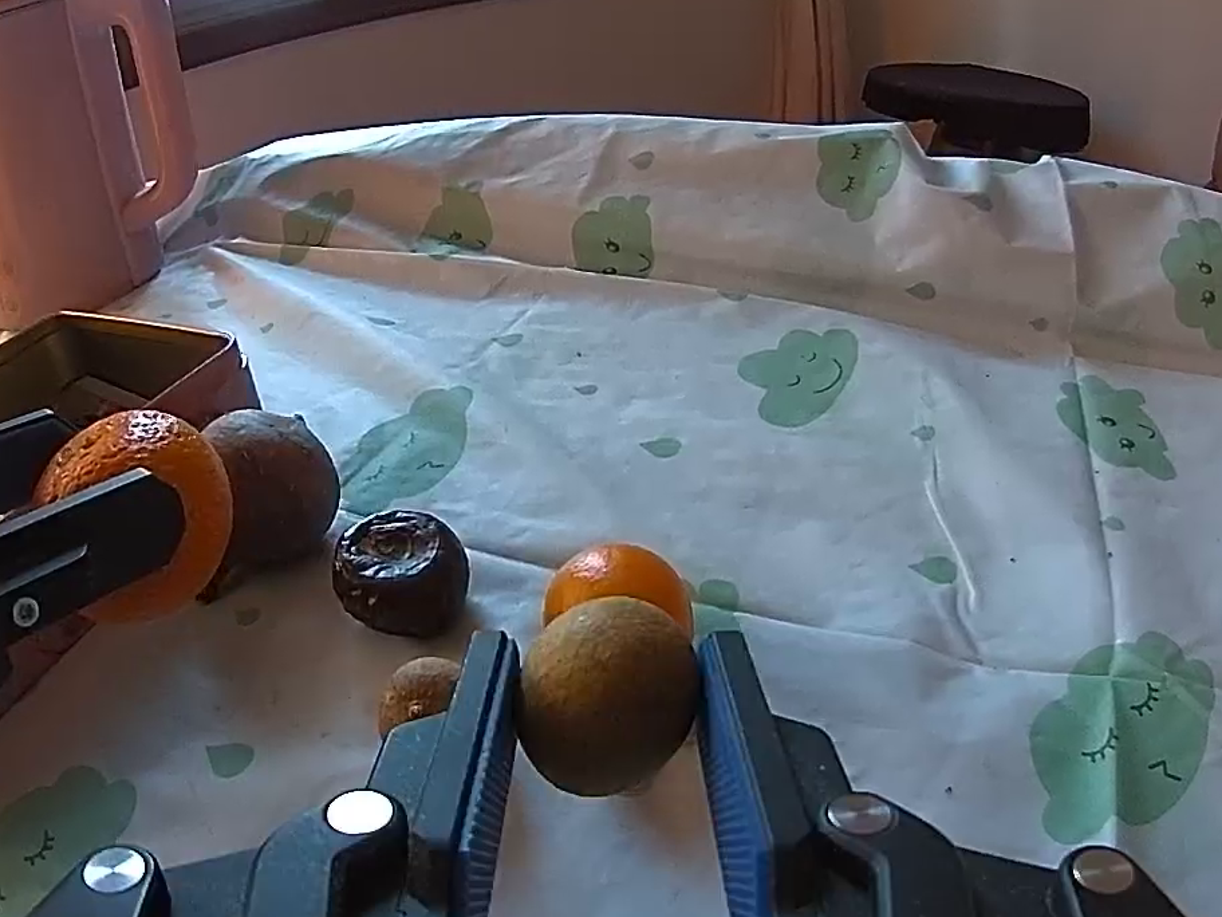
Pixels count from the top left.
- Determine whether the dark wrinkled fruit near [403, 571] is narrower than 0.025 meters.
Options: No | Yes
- No
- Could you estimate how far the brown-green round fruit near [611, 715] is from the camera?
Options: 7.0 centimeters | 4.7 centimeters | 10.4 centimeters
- 10.4 centimeters
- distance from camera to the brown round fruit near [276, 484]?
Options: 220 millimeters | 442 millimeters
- 220 millimeters
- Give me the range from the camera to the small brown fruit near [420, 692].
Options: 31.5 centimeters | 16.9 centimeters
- 16.9 centimeters
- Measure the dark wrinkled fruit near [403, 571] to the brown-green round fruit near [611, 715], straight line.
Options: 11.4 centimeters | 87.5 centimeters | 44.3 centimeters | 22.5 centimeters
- 11.4 centimeters
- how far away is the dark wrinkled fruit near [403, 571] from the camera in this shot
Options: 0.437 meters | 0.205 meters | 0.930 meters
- 0.205 meters
